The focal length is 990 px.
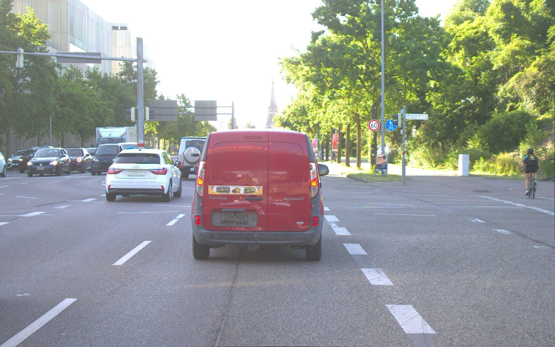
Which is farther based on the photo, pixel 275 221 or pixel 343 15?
pixel 343 15

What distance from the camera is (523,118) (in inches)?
2317

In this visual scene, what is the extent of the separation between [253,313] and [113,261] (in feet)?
13.7

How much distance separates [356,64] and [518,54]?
15945 millimetres

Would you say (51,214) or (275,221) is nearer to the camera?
(275,221)

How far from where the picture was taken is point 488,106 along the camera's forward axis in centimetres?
7300

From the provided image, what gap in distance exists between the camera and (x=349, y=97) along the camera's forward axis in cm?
6591

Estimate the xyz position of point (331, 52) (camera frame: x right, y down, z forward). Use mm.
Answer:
(3089, -6469, 54855)

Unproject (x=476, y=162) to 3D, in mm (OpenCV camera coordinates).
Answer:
(10465, -378, 51625)

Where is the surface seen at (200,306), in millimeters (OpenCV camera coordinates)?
(-720, 1296, 9485)

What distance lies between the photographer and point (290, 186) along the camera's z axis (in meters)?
12.5

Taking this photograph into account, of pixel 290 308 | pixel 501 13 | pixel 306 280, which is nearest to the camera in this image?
pixel 290 308

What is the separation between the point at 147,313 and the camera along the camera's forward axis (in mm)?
9153

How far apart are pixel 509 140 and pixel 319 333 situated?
175ft

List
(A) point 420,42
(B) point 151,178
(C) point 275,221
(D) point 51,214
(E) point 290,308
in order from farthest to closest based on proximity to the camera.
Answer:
(A) point 420,42
(B) point 151,178
(D) point 51,214
(C) point 275,221
(E) point 290,308

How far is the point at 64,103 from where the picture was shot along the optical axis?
78330mm

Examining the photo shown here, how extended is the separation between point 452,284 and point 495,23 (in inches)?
2384

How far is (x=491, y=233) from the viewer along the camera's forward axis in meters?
17.4

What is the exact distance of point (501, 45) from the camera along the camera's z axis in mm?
73257

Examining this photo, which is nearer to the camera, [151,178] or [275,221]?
[275,221]

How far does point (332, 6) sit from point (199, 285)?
46.9m

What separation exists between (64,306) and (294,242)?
390 cm

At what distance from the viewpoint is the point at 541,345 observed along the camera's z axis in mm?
7881
